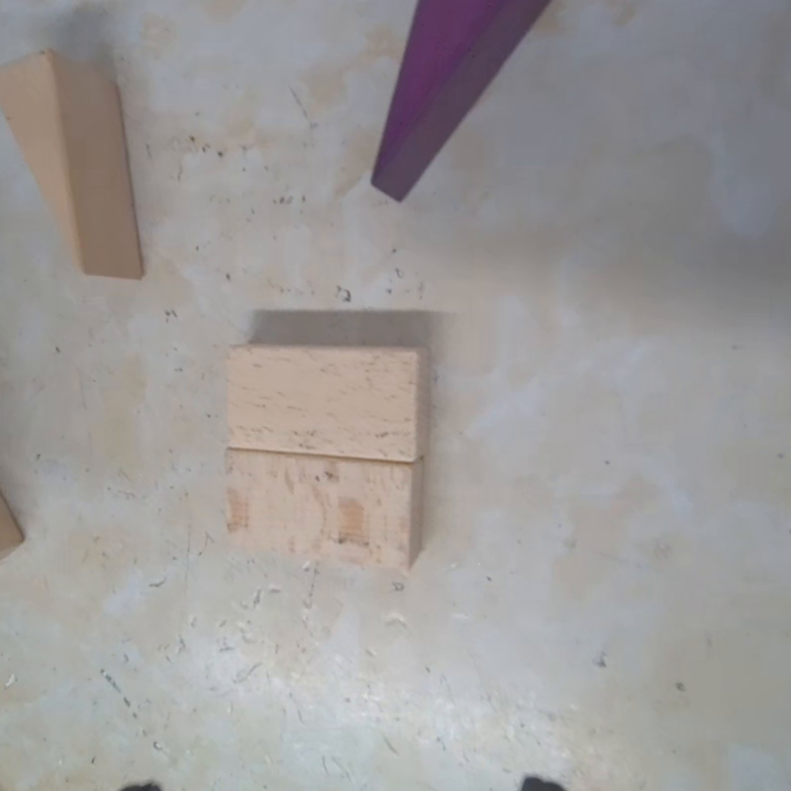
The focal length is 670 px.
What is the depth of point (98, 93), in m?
0.21
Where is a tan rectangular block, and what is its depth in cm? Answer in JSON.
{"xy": [321, 509], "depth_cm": 19.4}
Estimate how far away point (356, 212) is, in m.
0.19
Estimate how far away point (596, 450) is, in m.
0.18
